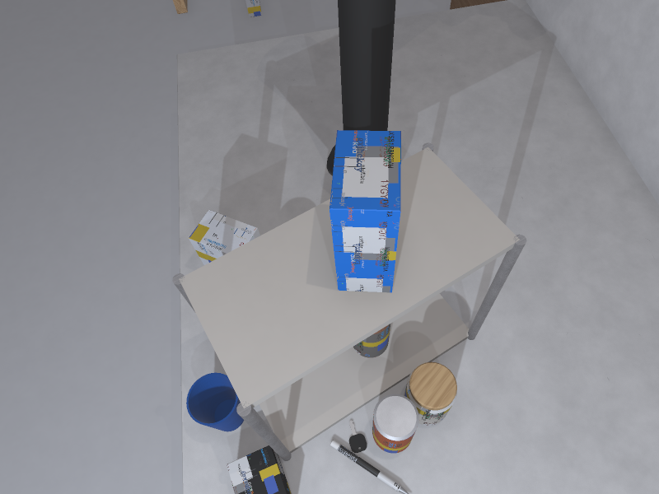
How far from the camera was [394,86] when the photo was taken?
1242mm

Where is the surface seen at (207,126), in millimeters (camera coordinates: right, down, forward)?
(-301, -297, 1210)

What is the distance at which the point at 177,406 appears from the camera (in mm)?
1552

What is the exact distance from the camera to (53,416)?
5.118 ft

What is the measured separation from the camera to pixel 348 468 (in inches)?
31.16

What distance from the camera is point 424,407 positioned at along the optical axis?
28.80 inches

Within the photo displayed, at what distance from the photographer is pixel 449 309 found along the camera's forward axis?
2.971 feet

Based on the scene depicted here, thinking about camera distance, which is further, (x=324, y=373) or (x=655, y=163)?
(x=655, y=163)

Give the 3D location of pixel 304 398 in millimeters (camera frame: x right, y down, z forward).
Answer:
(-43, 258, 839)

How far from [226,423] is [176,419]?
879 millimetres

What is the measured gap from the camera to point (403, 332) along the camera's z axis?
889 millimetres

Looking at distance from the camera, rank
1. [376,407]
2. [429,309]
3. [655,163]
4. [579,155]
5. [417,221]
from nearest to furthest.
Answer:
[417,221], [376,407], [429,309], [655,163], [579,155]

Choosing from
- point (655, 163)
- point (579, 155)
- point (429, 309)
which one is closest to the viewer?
point (429, 309)

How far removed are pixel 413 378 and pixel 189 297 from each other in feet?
1.187

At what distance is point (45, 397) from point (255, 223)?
108.0 cm

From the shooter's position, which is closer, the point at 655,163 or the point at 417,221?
the point at 417,221

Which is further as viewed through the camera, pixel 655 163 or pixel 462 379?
pixel 655 163

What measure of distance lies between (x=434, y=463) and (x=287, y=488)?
0.774 ft

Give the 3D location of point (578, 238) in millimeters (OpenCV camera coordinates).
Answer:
(499, -17, 983)

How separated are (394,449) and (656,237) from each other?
26.56 inches

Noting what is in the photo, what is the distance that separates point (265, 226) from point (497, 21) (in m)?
0.882

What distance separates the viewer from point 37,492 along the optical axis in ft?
4.746

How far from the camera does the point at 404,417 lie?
27.91 inches
